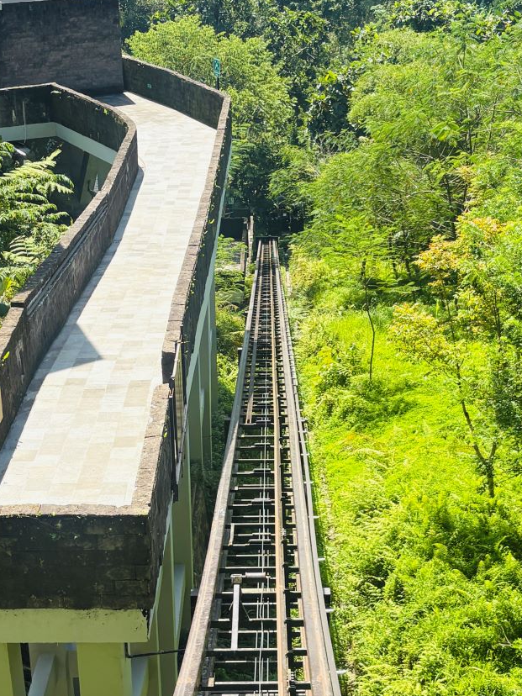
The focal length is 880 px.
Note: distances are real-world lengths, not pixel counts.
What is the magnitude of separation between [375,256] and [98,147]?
8.61 meters

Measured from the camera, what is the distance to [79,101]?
76.2 ft

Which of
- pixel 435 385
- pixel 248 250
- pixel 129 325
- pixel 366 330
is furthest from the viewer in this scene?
pixel 248 250

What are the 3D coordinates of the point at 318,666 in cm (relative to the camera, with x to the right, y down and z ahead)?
(75, 415, 1147)

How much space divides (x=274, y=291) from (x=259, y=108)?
14.5 meters

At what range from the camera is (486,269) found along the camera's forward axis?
43.2ft

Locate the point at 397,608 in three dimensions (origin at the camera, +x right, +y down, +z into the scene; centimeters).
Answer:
(214, 410, 1383)

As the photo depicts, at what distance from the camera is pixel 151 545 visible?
331 inches

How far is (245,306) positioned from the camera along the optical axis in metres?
33.0

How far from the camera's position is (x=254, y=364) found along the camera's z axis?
25727mm

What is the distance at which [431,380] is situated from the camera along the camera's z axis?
855 inches

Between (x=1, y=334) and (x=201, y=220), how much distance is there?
6.61m

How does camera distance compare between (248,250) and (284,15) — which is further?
(284,15)

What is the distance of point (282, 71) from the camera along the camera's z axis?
196 feet

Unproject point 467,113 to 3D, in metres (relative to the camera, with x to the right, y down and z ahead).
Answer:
(6.46, -7.31, 27.40)

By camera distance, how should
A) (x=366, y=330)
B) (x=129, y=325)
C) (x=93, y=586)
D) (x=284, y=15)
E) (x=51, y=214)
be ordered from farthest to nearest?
(x=284, y=15)
(x=366, y=330)
(x=51, y=214)
(x=129, y=325)
(x=93, y=586)

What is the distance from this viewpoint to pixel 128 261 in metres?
16.8

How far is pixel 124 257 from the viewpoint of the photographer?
55.8 feet

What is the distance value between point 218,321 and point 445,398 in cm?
1029

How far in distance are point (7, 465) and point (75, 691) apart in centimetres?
403

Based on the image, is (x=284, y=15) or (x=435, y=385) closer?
(x=435, y=385)

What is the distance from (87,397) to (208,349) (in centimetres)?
802

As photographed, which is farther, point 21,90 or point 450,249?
point 21,90
